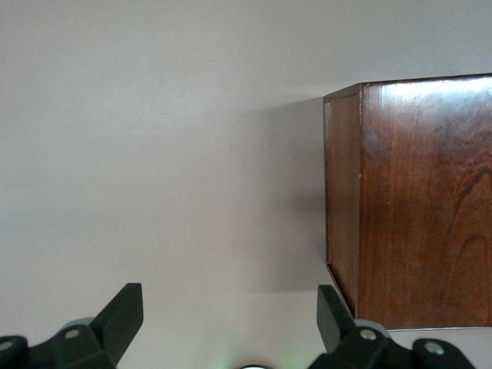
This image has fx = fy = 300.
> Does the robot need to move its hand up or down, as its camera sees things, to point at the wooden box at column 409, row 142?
Up.
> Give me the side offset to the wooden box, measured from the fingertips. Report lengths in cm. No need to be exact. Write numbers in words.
Right: twenty-one centimetres.
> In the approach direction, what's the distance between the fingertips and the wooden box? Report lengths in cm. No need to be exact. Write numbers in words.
Twenty-one centimetres.
